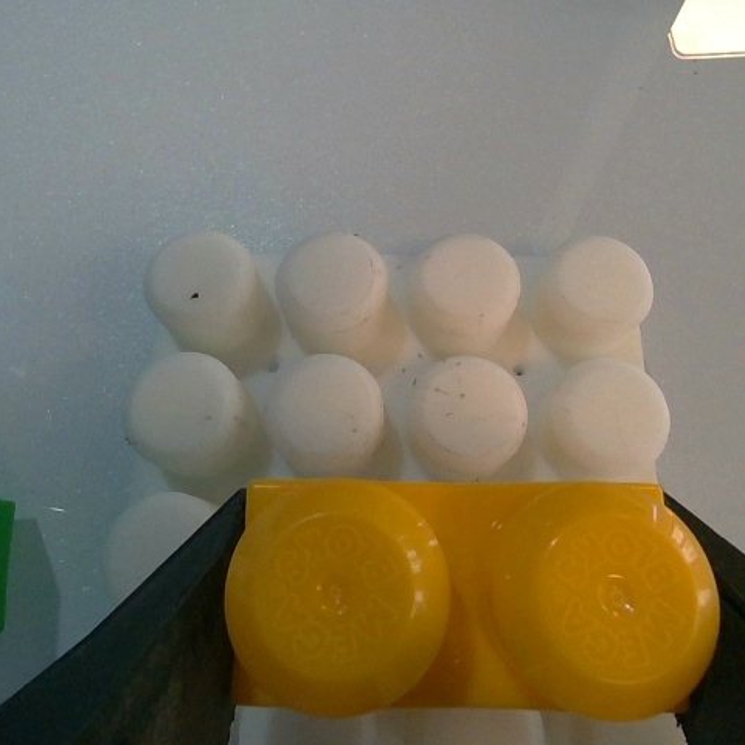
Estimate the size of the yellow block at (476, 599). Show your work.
True size ≈ 5.5 cm
Edge pixels: (225, 597), (717, 602)
Size in the image = sqrt((717 - 225)^2 + (602 - 597)^2) = 492 px
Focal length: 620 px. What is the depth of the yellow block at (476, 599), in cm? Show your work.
Depth = focal length * true size / size in the image = 620 * 5.5 / 492 = 6.9 cm
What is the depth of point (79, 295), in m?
0.174
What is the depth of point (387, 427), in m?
0.143
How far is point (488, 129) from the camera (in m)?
0.189
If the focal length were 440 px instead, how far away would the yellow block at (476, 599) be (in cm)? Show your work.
Depth = focal length * true size / size in the image = 440 * 5.5 / 492 = 4.9 cm
